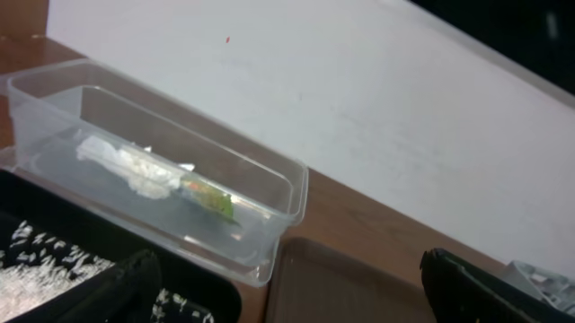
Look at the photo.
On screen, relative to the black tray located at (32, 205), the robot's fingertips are lower.
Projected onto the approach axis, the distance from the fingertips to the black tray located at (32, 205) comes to 0.15 m.
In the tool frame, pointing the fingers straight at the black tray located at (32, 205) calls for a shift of 0.24 m to the left and 0.08 m down.
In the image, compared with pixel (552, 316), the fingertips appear higher.
